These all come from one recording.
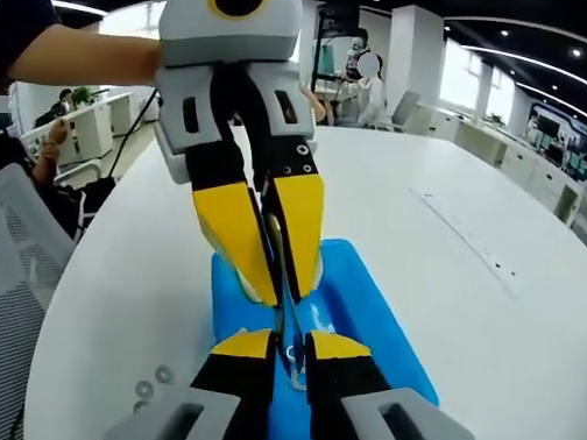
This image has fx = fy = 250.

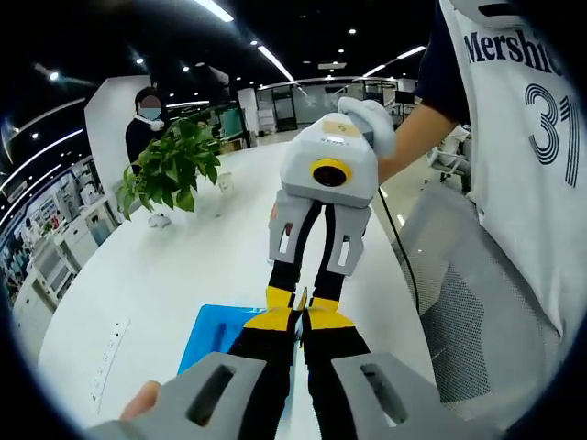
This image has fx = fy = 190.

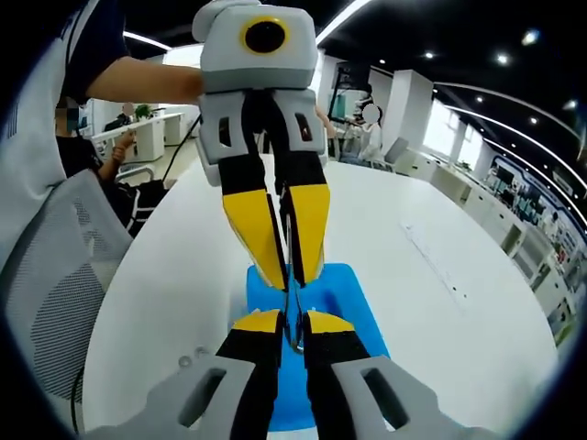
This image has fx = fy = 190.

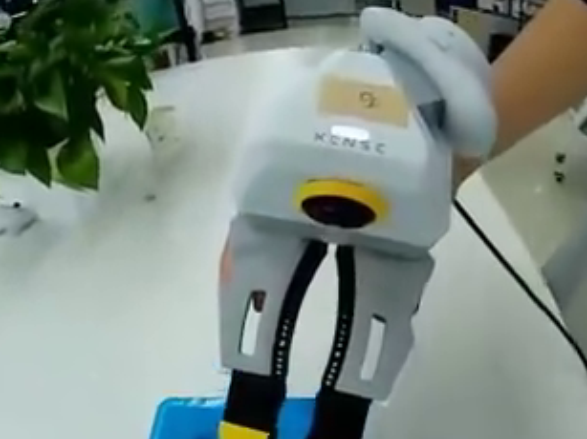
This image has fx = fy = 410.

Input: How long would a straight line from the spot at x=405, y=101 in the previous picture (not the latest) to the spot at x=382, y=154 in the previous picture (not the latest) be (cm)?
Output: 207
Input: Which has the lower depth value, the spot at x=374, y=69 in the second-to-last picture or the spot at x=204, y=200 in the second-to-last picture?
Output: spot at x=204, y=200 in the second-to-last picture
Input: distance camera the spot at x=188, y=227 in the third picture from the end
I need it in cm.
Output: 58
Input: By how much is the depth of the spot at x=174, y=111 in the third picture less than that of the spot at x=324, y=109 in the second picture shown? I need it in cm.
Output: 223
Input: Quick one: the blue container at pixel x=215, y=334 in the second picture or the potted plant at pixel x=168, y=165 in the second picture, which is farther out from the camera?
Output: potted plant
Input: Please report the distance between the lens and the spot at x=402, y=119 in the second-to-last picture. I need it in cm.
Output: 314
